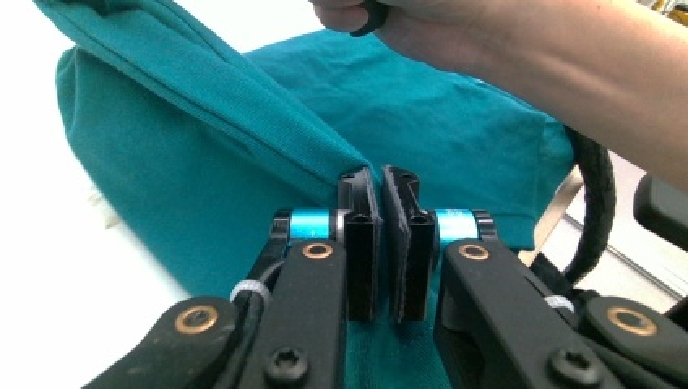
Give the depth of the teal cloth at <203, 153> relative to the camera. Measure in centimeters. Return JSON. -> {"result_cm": 16.4}
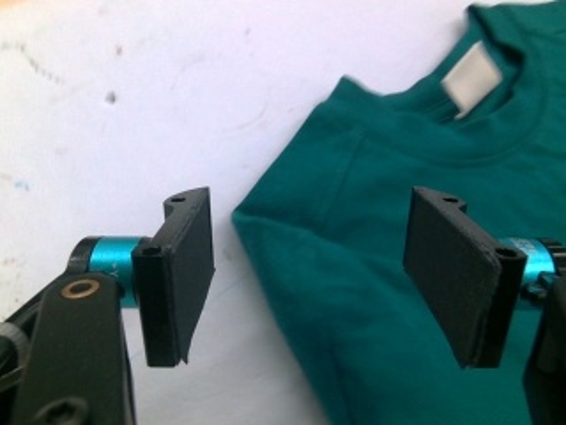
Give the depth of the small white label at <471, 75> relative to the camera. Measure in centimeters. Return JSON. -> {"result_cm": 19.0}
